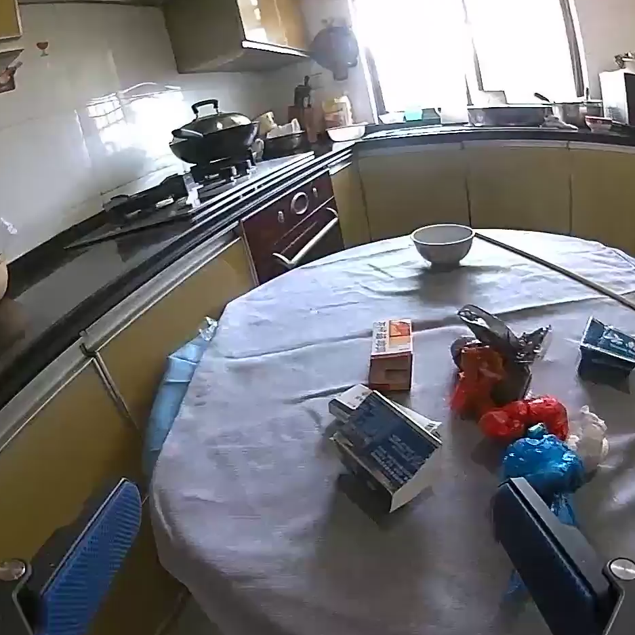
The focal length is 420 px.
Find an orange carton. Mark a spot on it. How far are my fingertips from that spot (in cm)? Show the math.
Where the fingertips would meet: pixel (313, 470), depth ≈ 13.1 cm
Orange carton: pixel (392, 352), depth ≈ 45.1 cm
Forward = object depth - fingertip depth = 45.1 - 13.1 = 32.0 cm
Right of the fingertips ≈ 8.5 cm
Down from the fingertips ≈ -4.5 cm
Straight-line distance = √(forward² + right² + down²) = √(32.0² + 8.5² + (-4.5)²) = 33.4 cm
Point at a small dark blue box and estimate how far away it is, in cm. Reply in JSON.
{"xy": [608, 350], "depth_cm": 37.8}
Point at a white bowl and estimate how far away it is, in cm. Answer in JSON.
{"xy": [444, 242], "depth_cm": 73.7}
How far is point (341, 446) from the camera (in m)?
0.36
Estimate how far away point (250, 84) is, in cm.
179.0
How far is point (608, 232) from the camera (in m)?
1.31
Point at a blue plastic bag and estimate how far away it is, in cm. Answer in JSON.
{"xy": [545, 474], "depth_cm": 26.1}
